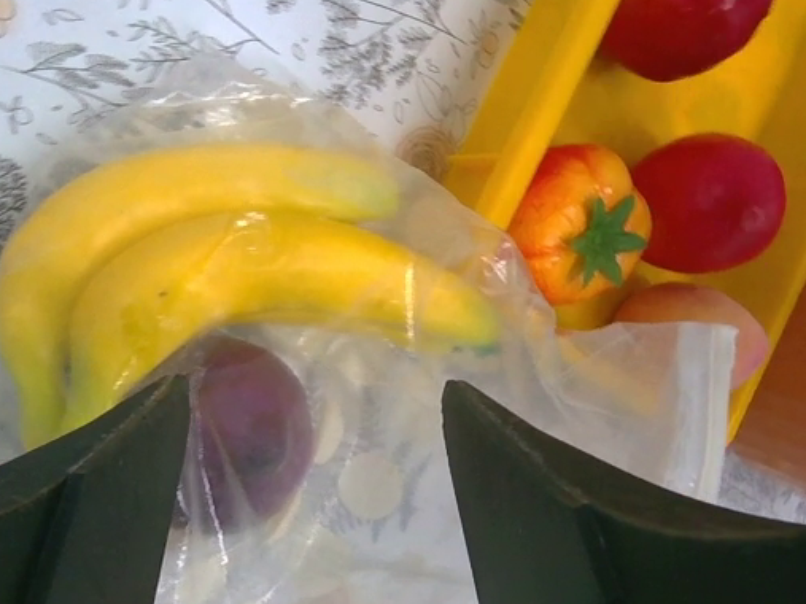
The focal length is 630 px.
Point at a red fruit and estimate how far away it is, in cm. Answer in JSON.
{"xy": [711, 186], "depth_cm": 31.5}
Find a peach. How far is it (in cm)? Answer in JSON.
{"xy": [673, 301], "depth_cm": 34.5}
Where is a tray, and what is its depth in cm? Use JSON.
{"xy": [775, 94], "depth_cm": 42.3}
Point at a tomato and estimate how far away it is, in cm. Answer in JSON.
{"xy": [581, 221], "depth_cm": 27.0}
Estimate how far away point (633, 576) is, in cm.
6.0
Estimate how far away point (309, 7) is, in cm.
26.3
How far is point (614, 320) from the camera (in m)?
0.372
